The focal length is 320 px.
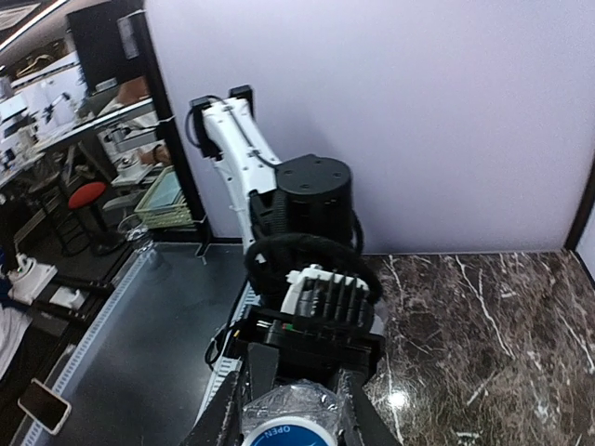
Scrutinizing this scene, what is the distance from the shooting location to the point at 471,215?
25.88 inches

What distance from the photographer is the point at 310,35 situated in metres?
0.511

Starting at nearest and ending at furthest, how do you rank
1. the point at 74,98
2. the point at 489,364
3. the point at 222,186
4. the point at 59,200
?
1. the point at 489,364
2. the point at 222,186
3. the point at 59,200
4. the point at 74,98

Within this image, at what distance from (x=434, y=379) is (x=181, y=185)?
692mm

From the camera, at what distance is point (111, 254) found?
2.178 meters

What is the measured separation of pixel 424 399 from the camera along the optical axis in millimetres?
433

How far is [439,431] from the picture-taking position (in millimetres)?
382

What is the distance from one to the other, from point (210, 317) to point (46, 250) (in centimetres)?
271.3

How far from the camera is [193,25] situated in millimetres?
531

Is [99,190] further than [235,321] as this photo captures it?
Yes

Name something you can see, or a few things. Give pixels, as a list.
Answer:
- cap [289,430]

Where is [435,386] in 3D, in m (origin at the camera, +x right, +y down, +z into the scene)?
(0.244, 0.271, 0.445)

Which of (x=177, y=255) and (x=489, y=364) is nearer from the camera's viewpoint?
(x=489, y=364)

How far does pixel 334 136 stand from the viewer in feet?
2.040

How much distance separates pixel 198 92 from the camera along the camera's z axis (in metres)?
0.618

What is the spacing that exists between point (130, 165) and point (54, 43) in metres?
3.675

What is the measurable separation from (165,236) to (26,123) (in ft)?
8.977

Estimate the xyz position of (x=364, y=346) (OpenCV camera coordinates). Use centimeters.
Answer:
(5.1, 8.2, 20.0)
